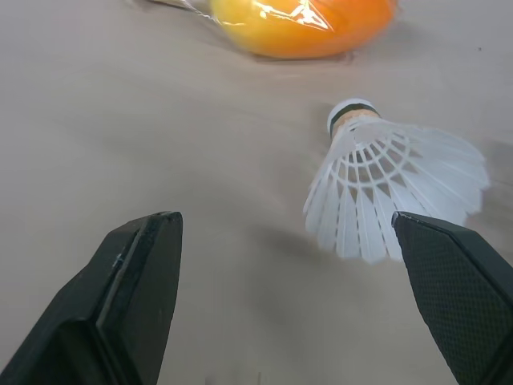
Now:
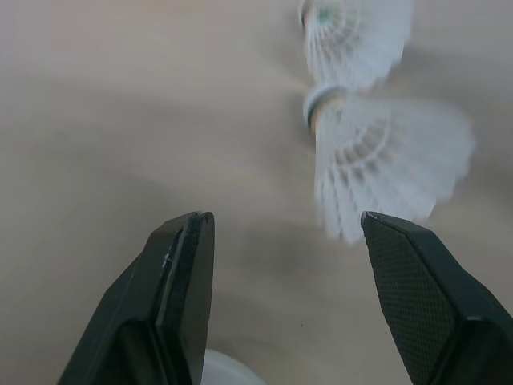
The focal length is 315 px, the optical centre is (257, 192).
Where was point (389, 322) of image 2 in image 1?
on the gripper
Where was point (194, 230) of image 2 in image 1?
on the gripper
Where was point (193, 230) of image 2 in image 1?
on the gripper
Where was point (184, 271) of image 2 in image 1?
on the gripper
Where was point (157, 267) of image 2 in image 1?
on the gripper
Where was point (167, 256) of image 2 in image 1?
on the gripper
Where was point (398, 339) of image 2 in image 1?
on the gripper
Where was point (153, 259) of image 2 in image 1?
on the gripper
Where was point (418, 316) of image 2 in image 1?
on the gripper
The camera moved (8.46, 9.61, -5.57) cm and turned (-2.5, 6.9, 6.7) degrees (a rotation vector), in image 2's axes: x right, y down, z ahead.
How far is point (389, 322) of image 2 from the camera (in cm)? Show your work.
Same point in image 1: it moves with the camera, so can't triangulate
Depth: about 8.3 cm
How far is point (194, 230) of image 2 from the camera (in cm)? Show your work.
Same point in image 1: it moves with the camera, so can't triangulate
Depth: about 7.6 cm
